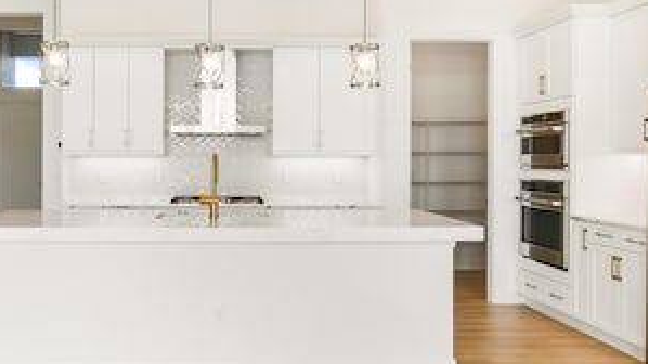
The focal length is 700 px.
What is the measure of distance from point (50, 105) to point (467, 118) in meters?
4.45

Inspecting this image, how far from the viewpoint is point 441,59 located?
7985 millimetres

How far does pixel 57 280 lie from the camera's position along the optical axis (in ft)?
11.9

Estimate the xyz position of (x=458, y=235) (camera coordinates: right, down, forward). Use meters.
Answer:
(0.69, 0.28, 3.84)

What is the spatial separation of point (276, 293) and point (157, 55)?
10.1 feet

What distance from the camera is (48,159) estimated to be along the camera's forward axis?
6.39 meters

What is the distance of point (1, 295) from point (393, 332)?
7.01 feet

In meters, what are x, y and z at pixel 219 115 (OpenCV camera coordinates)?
(-0.96, -0.60, 6.30)

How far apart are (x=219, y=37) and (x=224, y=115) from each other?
2.32ft

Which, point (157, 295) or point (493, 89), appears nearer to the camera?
point (157, 295)

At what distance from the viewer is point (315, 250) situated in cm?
383

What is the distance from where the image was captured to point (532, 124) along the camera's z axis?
581 cm

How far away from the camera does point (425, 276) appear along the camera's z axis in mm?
3953

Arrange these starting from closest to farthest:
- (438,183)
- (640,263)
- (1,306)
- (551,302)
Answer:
(1,306) → (640,263) → (551,302) → (438,183)

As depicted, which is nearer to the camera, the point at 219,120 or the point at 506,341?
the point at 506,341

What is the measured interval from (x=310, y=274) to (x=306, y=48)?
9.61ft

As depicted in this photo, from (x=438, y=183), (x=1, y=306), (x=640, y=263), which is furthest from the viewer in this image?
(x=438, y=183)

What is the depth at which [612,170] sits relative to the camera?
522 centimetres

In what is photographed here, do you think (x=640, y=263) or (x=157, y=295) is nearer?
(x=157, y=295)

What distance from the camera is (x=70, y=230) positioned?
11.6 feet

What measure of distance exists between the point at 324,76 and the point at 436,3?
111cm

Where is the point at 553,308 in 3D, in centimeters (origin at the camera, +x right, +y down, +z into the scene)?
(166, 93, 551)

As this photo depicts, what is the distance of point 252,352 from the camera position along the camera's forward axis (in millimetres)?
3811
